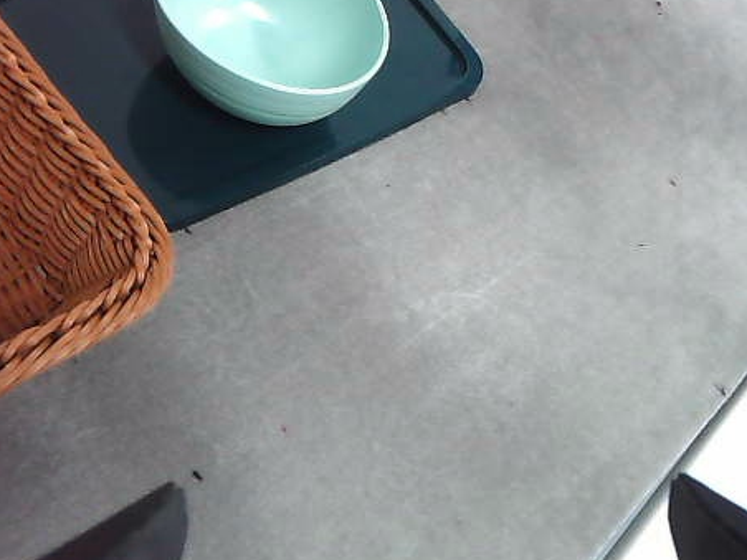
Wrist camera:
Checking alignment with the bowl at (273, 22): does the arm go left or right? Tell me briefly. In this image, the bowl at (273, 22) sits on the gripper's left.
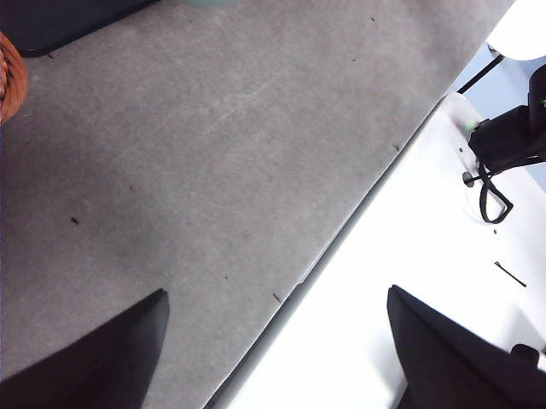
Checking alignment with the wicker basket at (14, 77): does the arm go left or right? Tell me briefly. In this image, the wicker basket at (14, 77) sits on the gripper's left.
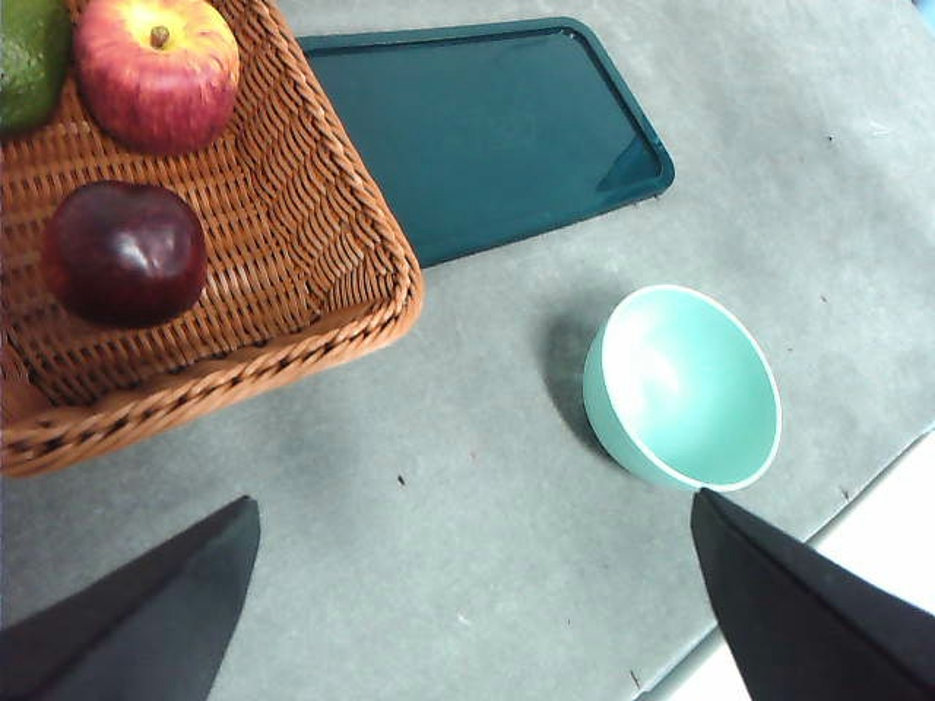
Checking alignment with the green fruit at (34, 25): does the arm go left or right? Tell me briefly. In this image, the green fruit at (34, 25) sits on the gripper's left.
